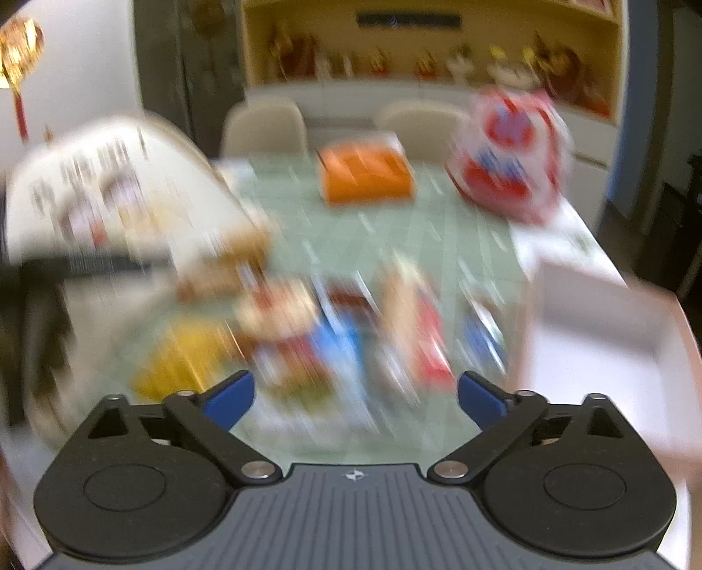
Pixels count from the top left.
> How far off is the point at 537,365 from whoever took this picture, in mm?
263 mm
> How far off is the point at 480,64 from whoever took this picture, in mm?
1109 mm
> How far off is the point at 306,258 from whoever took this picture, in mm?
401 mm
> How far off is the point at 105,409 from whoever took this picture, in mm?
66 mm
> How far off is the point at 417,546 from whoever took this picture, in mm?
38 mm
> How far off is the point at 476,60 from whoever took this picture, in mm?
1104 mm
